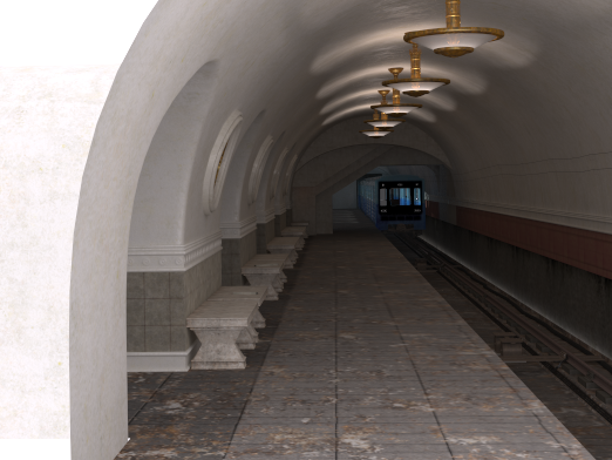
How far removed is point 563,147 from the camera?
17.6 m

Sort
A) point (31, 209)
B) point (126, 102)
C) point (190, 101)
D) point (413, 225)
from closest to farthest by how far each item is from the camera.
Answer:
1. point (126, 102)
2. point (31, 209)
3. point (190, 101)
4. point (413, 225)

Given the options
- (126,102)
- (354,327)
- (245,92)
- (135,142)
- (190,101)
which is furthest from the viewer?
(354,327)

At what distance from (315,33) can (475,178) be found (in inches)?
715

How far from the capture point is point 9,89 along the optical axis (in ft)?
26.2

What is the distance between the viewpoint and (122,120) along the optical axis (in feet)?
20.9

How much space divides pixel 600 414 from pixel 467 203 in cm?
1947

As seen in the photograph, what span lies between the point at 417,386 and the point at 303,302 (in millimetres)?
6732

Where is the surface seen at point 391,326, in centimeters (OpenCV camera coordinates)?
(106, 120, 1310)

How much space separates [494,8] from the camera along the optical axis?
12788 mm

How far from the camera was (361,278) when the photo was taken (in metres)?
19.7

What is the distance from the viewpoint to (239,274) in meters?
16.2

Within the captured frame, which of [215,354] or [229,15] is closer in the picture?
[229,15]

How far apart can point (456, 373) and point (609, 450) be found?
107 inches

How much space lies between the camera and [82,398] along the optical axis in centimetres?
613

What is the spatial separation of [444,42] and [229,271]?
6.94m

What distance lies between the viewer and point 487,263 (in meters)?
29.2

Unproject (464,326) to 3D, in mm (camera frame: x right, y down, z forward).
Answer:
(1962, 1191, 13010)

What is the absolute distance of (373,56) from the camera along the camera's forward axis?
1769 cm

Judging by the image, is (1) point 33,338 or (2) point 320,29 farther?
(2) point 320,29

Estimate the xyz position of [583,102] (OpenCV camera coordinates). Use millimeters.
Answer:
(3925, -1805, 14779)

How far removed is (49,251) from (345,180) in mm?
29825

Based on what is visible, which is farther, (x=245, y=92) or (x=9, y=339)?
(x=245, y=92)
